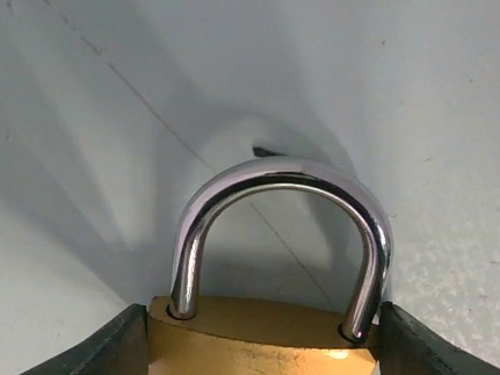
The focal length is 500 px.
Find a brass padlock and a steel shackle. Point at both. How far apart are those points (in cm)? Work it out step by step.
Brass padlock: at (260, 362), depth ≈ 12.8 cm
Steel shackle: at (270, 173), depth ≈ 11.7 cm
Difference across the image ≈ 4.7 cm
Depth difference = 12.8 - 11.7 = 1.1 cm
Distance = sqrt(difference across the image^2 + depth difference^2) = sqrt(4.7^2 + 1.1^2) = 4.8 cm
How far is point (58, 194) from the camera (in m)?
0.13
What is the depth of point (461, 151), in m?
0.12
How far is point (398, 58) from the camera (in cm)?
10.8
